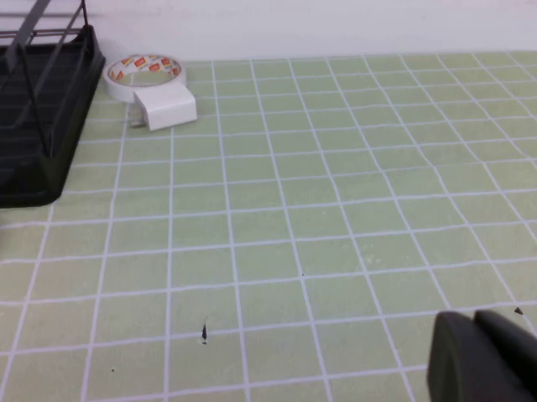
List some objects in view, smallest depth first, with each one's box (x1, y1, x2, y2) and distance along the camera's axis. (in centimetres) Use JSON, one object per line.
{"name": "white tape dispenser", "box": [104, 54, 197, 131], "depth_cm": 51.2}
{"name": "black dish rack", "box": [0, 0, 105, 208], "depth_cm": 54.7}

